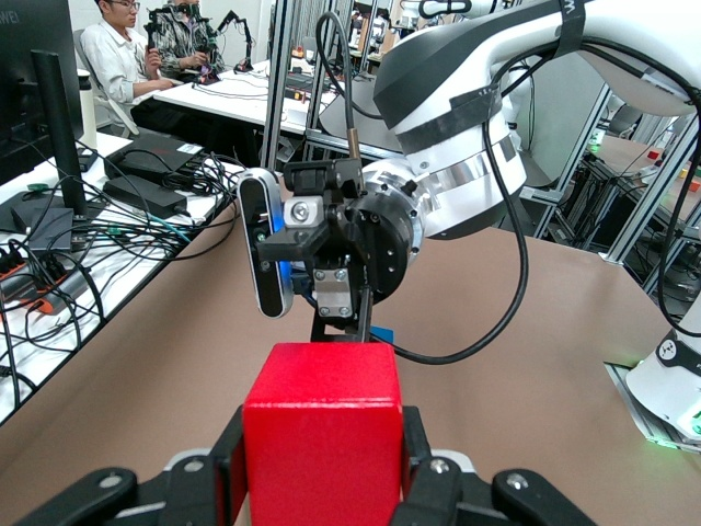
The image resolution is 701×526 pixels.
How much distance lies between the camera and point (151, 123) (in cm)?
227.5

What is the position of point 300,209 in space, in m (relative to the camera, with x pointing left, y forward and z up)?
(0.030, 0.236, 0.032)

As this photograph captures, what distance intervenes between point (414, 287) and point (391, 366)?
33.94 inches

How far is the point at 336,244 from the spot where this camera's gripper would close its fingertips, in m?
0.131

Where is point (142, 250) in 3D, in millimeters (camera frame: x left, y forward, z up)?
(437, 874, 36)

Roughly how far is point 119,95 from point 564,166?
2.314 meters

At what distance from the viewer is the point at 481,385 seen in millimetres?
772

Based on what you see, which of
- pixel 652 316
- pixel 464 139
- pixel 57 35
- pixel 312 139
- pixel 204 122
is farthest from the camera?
pixel 204 122

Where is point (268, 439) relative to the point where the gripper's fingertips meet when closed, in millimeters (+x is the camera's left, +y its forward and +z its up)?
(16, -35, 9)

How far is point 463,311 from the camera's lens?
0.966 m

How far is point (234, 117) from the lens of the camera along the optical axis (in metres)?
2.039

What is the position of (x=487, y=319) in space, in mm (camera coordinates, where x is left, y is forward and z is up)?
(-304, 961, -117)

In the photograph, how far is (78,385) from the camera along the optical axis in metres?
0.589

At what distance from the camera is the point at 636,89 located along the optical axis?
36.9 cm

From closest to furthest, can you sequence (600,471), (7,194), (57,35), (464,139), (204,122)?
(464,139), (600,471), (57,35), (7,194), (204,122)

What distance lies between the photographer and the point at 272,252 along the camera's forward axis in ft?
0.675

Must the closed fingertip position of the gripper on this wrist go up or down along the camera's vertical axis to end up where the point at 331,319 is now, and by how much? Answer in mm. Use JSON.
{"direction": "up", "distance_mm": 25}

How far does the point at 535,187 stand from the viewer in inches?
82.42

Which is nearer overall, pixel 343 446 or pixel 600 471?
pixel 343 446

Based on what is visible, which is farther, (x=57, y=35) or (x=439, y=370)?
(x=57, y=35)

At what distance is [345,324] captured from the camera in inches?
12.12

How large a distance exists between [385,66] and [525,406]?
0.633 metres

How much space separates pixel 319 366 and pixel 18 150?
943 mm

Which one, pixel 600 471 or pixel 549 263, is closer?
pixel 600 471

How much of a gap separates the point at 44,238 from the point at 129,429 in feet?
1.380

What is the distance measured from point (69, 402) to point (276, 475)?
22.53 inches

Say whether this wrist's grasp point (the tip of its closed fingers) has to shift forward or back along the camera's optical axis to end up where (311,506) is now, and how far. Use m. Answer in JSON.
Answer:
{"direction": "back", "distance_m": 0.030}
